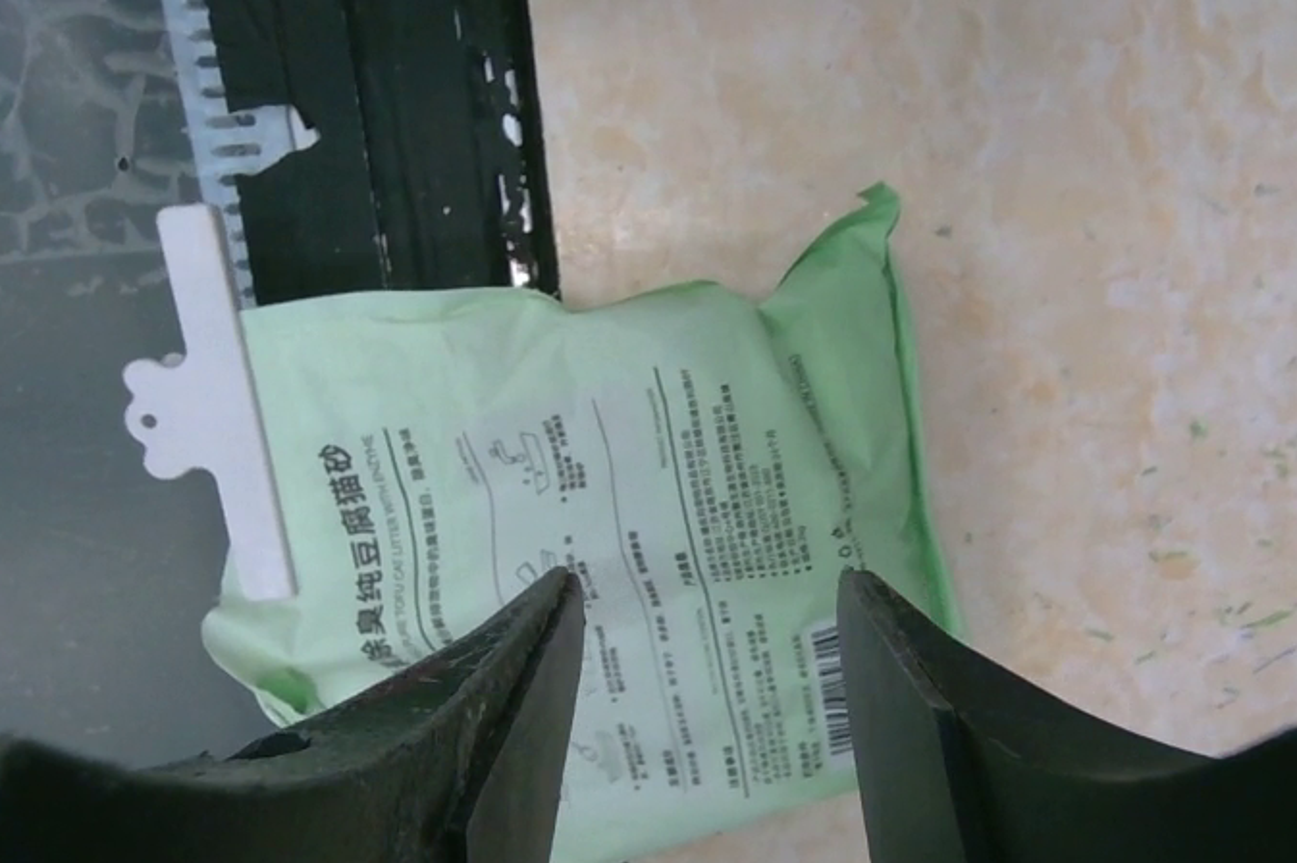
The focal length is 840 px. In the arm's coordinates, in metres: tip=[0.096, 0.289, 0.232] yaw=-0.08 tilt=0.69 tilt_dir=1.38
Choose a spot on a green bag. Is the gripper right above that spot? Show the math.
Green bag: at (661, 442)
Going straight down, the gripper lands at: (684, 445)
Error right in the picture ≈ -0.008 m
Error up in the picture ≈ 0.001 m
Picture right, in the arm's axes = (cos(yaw), sin(yaw)) = (cos(-0.08), sin(-0.08)) = (0.997, -0.080)
Picture up, in the arm's axes = (-sin(yaw), cos(yaw)) = (0.080, 0.997)
Move = error right × picture right + error up × picture up = -0.008 × (0.997, -0.080) + 0.001 × (0.080, 0.997) = (-0.008, 0.002) m
Target = tip + move = (0.096, 0.289) + (-0.008, 0.002) = (0.088, 0.291) m
Distance to move = √((-0.008)² + 0.002²) = 0.008 m
Lined up (within 0.02 m)? 0.008 < 0.02, so yes
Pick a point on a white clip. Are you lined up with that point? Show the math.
White clip: at (195, 413)
Going straight down, the gripper lands at: (684, 445)
Error right in the picture ≈ -0.191 m
Error up in the picture ≈ 0.008 m
Picture right, in the arm's axes = (cos(yaw), sin(yaw)) = (cos(-0.08), sin(-0.08)) = (0.997, -0.080)
Picture up, in the arm's axes = (-sin(yaw), cos(yaw)) = (0.080, 0.997)
Move = error right × picture right + error up × picture up = -0.191 × (0.997, -0.080) + 0.008 × (0.080, 0.997) = (-0.190, 0.023) m
Target = tip + move = (0.096, 0.289) + (-0.190, 0.023) = (-0.094, 0.312) m
Distance to move = √((-0.190)² + 0.023²) = 0.191 m
Lined up (within 0.02 m)? 0.191 ≥ 0.02, so no
